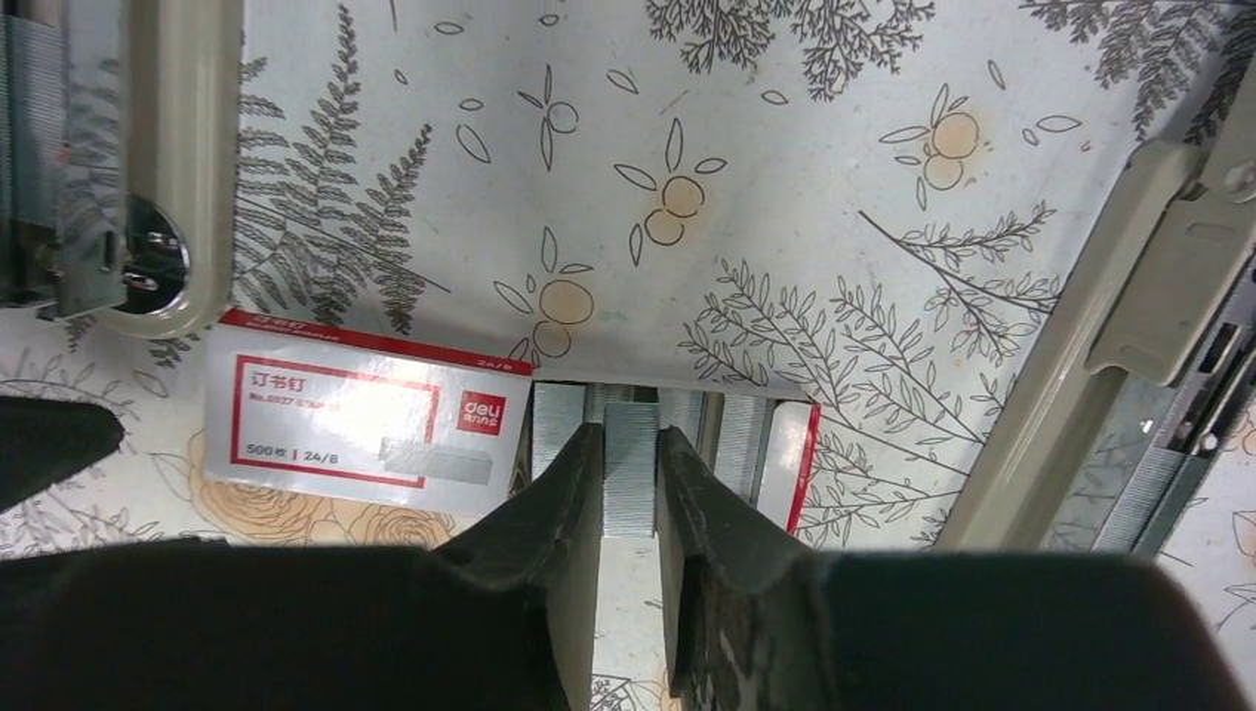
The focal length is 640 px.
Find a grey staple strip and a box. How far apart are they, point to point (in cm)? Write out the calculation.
Grey staple strip: at (630, 415), depth ~ 14.8 cm
Box: at (351, 415), depth ~ 14.7 cm
Offset in the image plane ~ 6.4 cm
Depth offset = 14.8 - 14.7 = 0.1 cm
Straight-line distance = sqrt(offset in the image plane**2 + depth offset**2) = sqrt(6.4**2 + 0.1**2) = 6.4 cm
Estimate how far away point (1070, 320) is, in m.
0.15
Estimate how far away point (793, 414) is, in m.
0.15
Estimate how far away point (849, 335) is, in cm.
15.5
